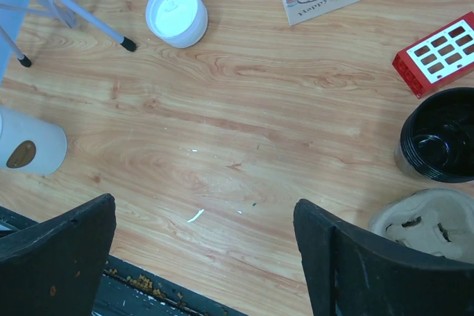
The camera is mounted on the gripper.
the red block fingertip range (centimetres) = 41.6
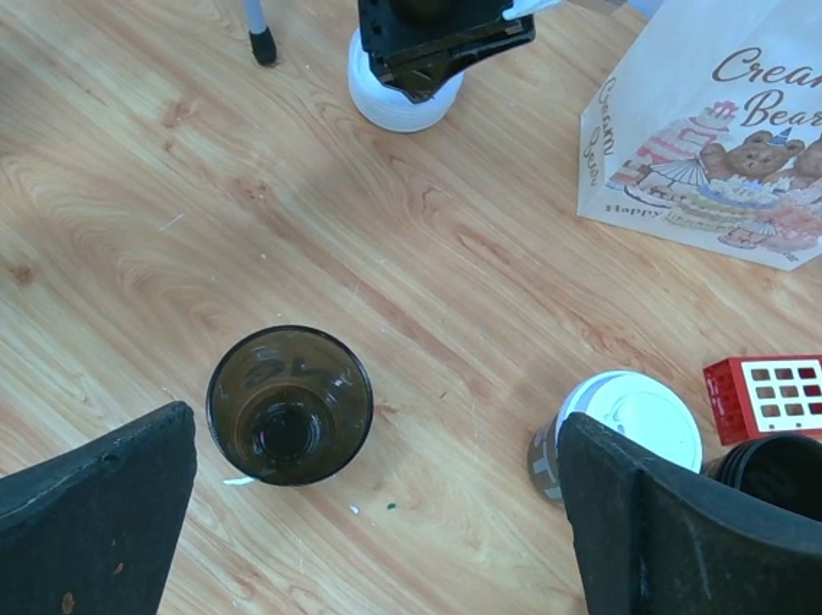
the lid at (629, 400) fingertip range (centimetres) = 25.9
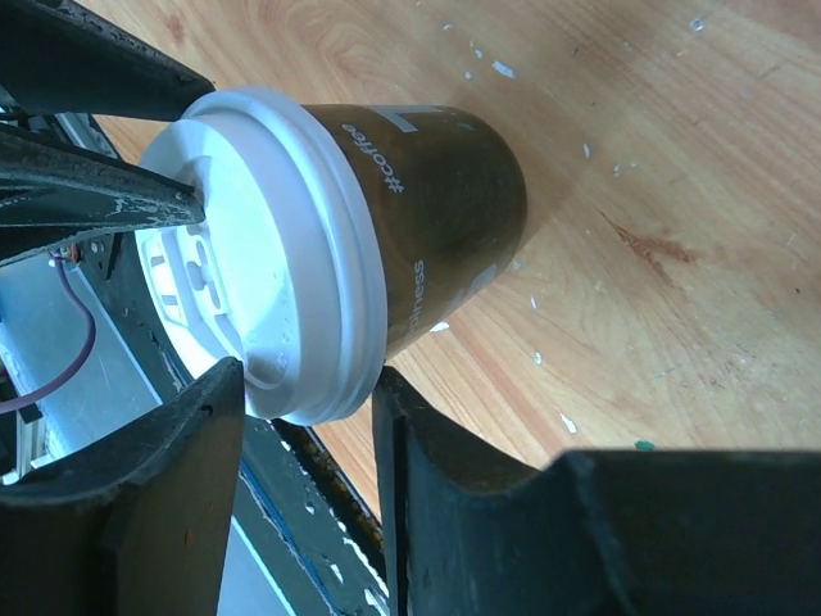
the white lid fingertip range (centimetres) = 3.6
